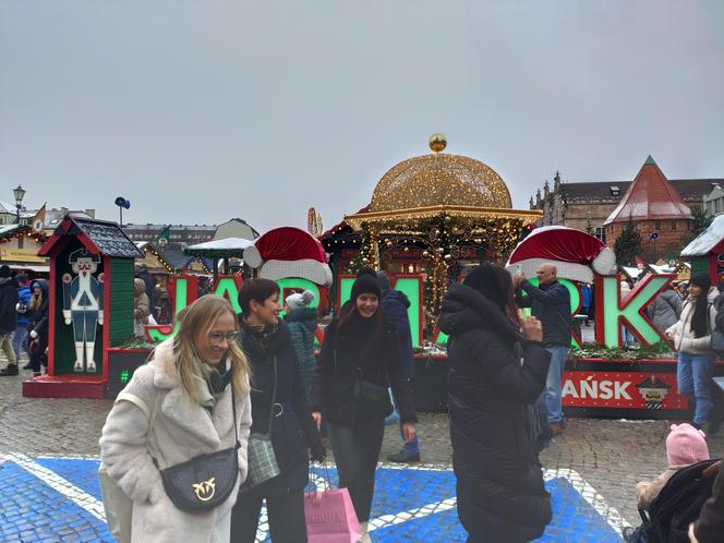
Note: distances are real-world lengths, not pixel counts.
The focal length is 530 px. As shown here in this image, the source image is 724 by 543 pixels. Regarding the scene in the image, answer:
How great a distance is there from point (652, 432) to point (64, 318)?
8.13 m

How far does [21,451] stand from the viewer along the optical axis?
213 inches

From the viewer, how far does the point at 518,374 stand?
2.25 meters

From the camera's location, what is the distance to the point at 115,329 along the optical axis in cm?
795

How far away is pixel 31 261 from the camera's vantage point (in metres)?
26.4

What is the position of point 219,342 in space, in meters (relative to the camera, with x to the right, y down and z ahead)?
(-0.57, 0.29, 2.14)

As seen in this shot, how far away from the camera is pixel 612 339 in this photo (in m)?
6.98

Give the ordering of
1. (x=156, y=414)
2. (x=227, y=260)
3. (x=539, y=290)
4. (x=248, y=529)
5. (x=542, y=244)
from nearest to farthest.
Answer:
1. (x=156, y=414)
2. (x=248, y=529)
3. (x=539, y=290)
4. (x=542, y=244)
5. (x=227, y=260)

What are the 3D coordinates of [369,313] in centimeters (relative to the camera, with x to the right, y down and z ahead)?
(5, 27, 343)

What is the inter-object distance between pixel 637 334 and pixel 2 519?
6918 millimetres

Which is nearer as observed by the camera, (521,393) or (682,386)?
(521,393)

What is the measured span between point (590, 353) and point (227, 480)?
19.2 feet

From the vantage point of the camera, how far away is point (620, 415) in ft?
21.6

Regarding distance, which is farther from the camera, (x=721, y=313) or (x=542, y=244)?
(x=542, y=244)

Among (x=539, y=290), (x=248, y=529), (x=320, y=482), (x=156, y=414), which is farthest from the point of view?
(x=539, y=290)

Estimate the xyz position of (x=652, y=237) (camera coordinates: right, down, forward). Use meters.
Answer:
(22.67, -2.68, 41.59)

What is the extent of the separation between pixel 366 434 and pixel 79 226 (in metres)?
6.25

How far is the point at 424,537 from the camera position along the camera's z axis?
3.58 metres

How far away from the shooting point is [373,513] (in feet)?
13.0

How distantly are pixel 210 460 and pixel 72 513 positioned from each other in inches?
107

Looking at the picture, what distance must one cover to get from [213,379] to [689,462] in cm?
200

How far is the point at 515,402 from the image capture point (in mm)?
2295

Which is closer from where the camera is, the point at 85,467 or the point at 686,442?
the point at 686,442
